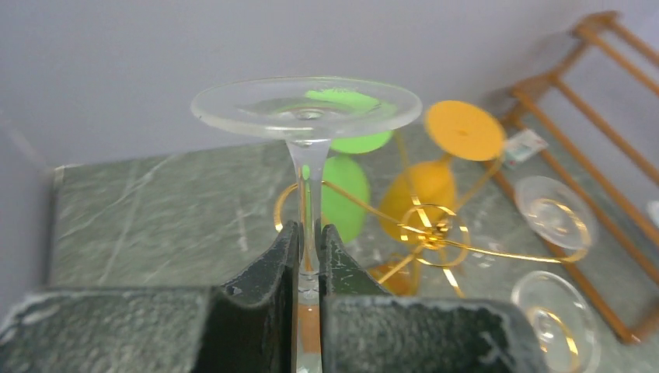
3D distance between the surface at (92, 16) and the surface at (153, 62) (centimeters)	8.8
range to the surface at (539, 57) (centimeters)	71.4
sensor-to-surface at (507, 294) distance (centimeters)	60.8
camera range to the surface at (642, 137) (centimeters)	73.7
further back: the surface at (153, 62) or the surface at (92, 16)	surface at (153, 62)
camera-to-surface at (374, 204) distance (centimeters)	65.6
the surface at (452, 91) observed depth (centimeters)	73.0
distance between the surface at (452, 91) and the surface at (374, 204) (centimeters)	31.2
